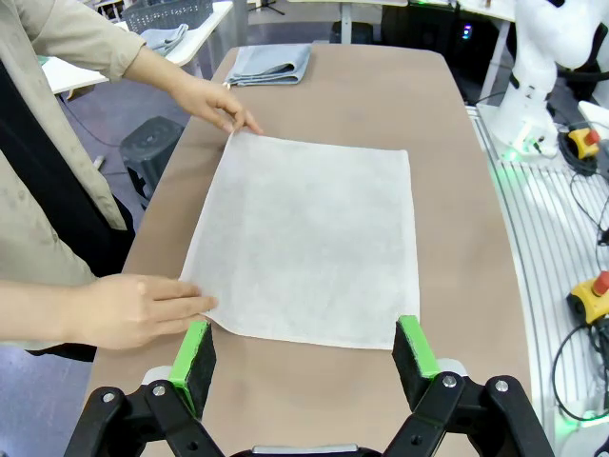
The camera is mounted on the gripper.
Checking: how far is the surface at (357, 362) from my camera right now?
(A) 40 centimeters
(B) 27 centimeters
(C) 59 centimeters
(A)
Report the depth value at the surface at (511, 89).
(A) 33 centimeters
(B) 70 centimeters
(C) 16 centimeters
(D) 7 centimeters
(B)
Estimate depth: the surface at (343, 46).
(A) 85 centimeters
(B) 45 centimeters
(A)
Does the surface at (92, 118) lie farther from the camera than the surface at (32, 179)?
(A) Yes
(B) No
(A)
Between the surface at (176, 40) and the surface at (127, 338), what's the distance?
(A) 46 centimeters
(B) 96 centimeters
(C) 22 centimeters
(B)
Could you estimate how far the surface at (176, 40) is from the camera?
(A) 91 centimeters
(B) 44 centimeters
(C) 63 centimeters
(A)
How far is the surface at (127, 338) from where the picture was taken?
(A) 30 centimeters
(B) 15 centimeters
(A)
